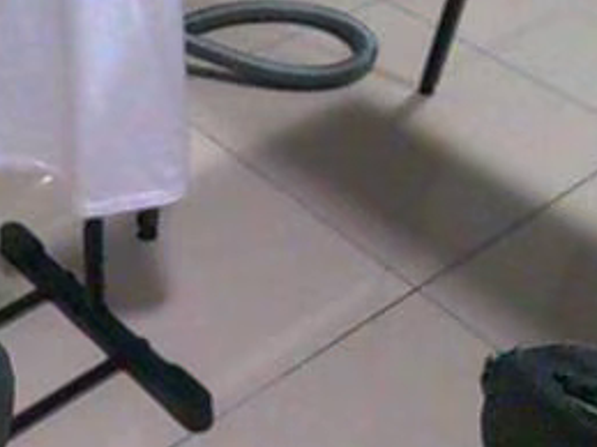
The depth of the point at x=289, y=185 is 49 inches.
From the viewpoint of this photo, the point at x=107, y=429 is 37 inches away.
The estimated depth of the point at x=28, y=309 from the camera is 41 inches.
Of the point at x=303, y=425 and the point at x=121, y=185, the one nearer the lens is the point at x=121, y=185.
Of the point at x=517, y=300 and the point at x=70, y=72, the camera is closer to the point at x=70, y=72.
